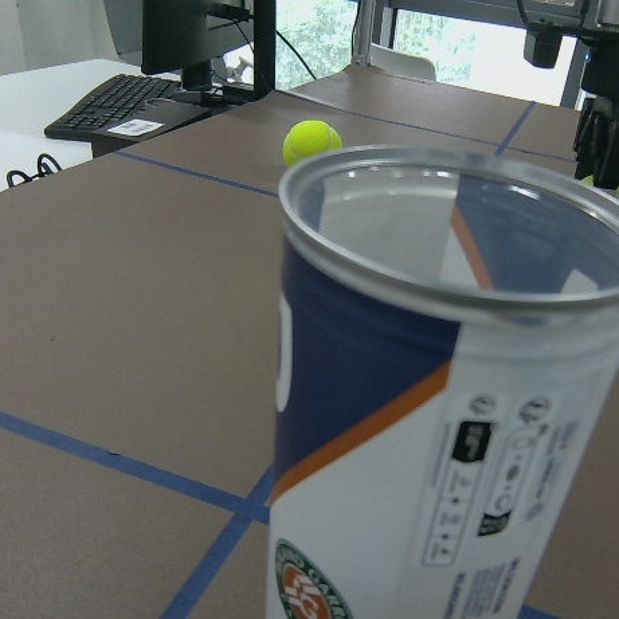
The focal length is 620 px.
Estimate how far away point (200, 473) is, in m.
0.34
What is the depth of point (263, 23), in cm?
109.5
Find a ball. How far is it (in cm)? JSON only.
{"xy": [310, 137], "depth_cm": 70.7}
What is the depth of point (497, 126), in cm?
106.8
